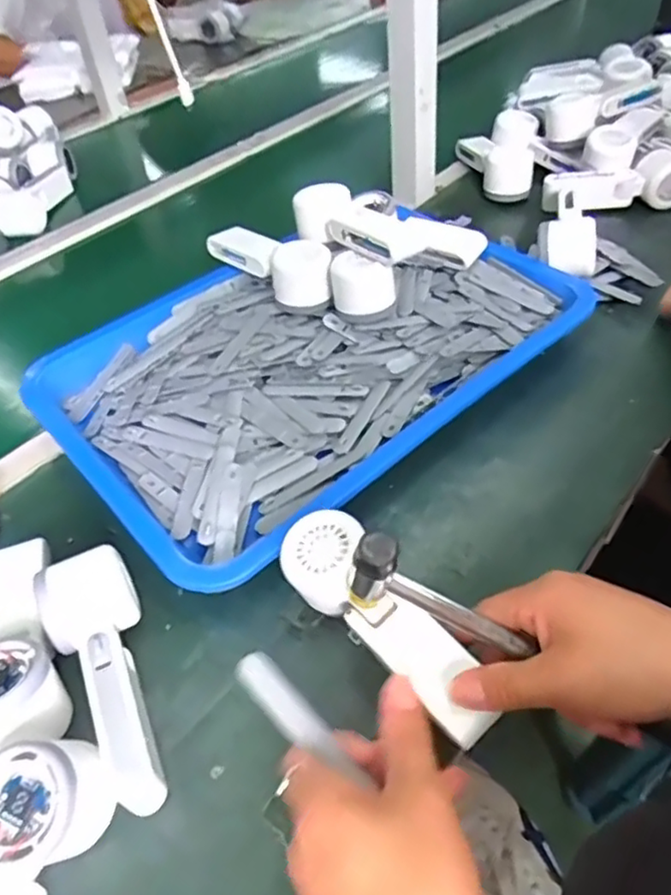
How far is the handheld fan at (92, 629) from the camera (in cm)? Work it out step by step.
Opposite edges: (66, 558), (163, 804)
Real size ≈ 16.2 cm
Size in pixels = √((163 − 66)² + (804 − 558)²) = 264 px
Focal length ≈ 640 px
Distance = focal length × real size / size in pixels = 640 × 16.2 / 264 = 39.3 cm
